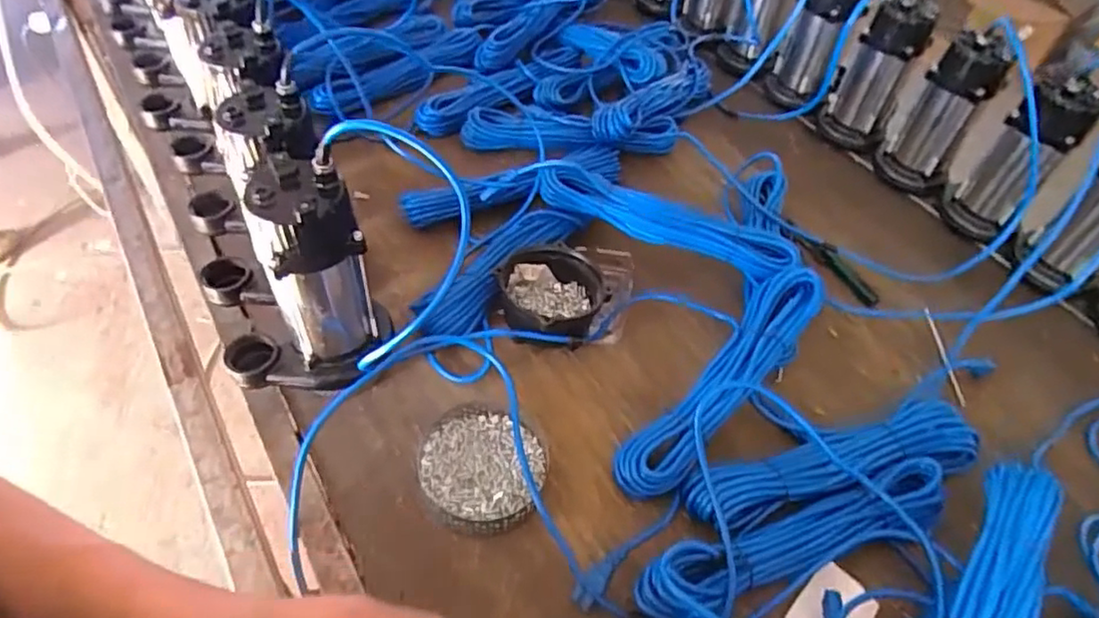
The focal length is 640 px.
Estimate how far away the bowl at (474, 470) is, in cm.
67.8
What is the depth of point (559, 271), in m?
0.77
